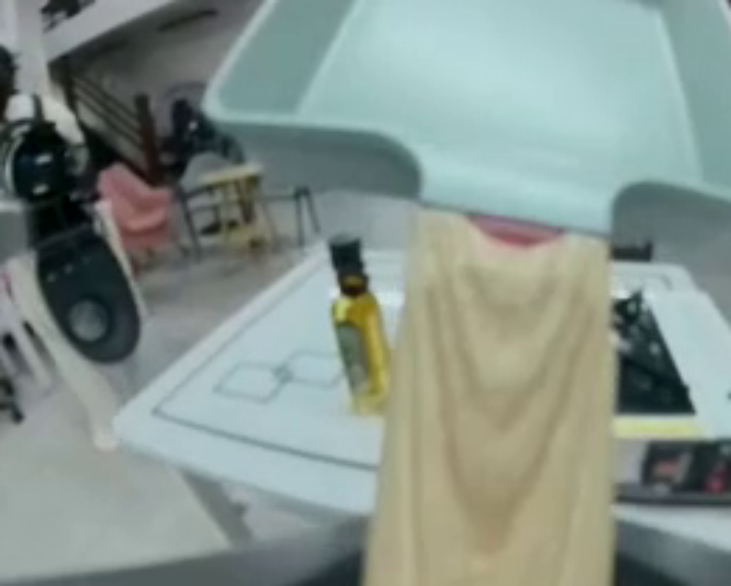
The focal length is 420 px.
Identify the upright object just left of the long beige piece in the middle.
A bottle of yellow liquid

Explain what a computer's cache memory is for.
Cache memory keeps frequently used data close to the processor so it can be reached quickly.

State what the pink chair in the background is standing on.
The pink chair is standing on the grey floor.

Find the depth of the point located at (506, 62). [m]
0.133 m

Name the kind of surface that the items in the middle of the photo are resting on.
A white tabletop

